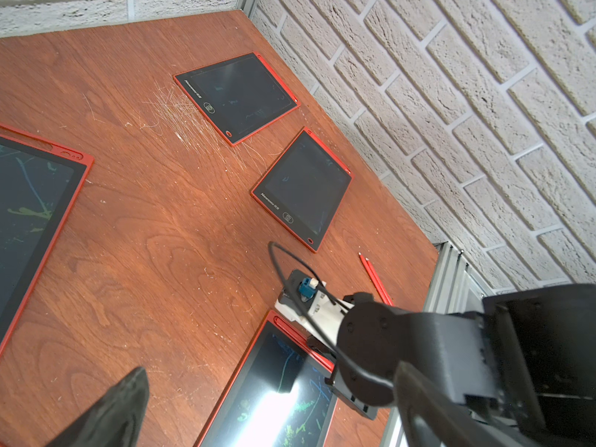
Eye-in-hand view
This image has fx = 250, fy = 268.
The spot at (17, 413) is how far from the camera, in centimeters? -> 18.3 cm
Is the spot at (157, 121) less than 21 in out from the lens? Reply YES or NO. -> YES
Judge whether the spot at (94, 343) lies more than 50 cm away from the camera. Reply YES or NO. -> NO
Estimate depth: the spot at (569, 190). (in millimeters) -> 474 mm
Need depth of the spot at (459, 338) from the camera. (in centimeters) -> 14.7 cm
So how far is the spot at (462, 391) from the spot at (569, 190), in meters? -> 0.523 m
